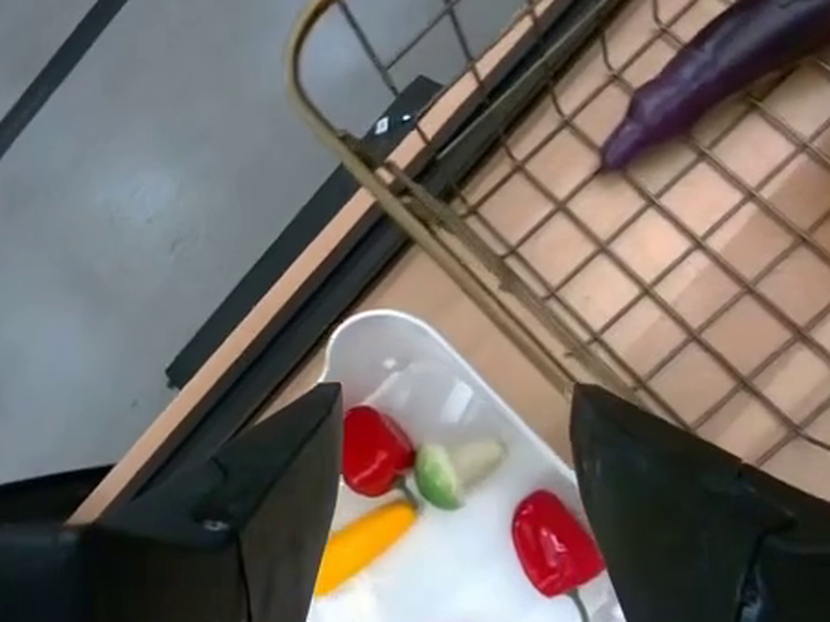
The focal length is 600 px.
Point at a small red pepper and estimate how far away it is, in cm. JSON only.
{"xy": [379, 449], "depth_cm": 24.0}
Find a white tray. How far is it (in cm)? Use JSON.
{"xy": [445, 586], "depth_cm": 24.6}
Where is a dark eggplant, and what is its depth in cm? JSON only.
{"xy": [805, 6], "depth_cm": 21.2}
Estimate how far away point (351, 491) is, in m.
0.253
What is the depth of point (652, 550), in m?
0.079
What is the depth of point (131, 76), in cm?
123.9
